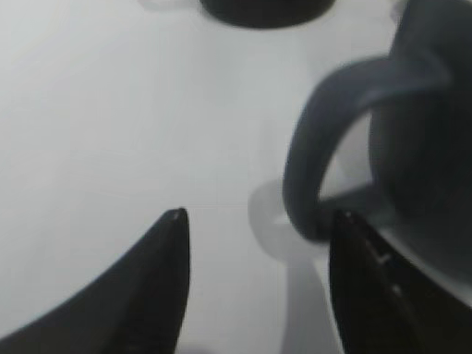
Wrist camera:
### What is the separation between the fingertips and the handle at pixel (361,86)? Reply in plain English.
The gap from the gripper tips to the handle at pixel (361,86) is around 5.1 centimeters.

